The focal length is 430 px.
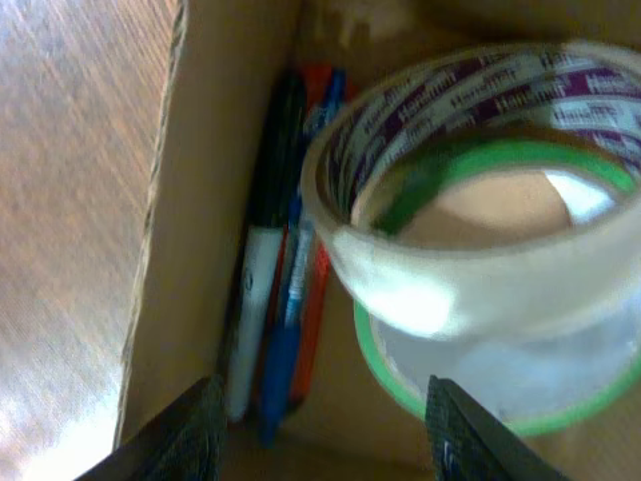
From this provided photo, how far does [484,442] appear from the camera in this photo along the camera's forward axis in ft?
0.211

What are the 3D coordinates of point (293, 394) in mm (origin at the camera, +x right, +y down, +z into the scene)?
(-12, 66, 187)

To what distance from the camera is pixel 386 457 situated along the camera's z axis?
20.3 cm

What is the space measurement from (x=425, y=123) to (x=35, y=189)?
0.154m

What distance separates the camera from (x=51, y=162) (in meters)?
0.171

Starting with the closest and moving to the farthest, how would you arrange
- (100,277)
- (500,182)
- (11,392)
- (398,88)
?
(398,88), (500,182), (100,277), (11,392)

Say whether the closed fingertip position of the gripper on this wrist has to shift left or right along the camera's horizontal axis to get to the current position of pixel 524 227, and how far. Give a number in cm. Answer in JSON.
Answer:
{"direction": "right", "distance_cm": 7.5}

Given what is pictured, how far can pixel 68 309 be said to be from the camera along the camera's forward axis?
0.191 meters

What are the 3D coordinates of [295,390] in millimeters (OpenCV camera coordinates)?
(-11, 65, 186)

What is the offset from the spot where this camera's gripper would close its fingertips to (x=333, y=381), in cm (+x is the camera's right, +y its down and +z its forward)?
(0.4, 2.8, 9.7)

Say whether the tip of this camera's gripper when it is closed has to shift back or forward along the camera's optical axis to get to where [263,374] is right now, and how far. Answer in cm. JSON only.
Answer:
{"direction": "forward", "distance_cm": 8.4}

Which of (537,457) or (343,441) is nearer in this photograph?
(537,457)

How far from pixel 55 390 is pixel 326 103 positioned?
0.599ft

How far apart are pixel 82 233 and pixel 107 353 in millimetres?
57

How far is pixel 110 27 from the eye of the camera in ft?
0.506

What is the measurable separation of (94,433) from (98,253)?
0.095 meters

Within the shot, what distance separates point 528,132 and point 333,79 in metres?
0.066

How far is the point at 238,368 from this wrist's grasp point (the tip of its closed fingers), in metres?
0.087

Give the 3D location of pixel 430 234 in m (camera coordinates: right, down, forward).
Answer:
(0.042, -0.002, 0.165)

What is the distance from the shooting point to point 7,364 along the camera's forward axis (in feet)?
0.665

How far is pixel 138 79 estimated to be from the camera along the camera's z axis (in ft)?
0.521

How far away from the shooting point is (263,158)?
15.1 centimetres

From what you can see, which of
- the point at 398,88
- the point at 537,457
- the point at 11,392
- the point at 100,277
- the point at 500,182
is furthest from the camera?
the point at 11,392

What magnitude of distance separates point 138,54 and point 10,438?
19.8cm

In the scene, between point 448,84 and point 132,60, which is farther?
point 132,60

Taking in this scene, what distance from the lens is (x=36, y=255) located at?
18.4 cm
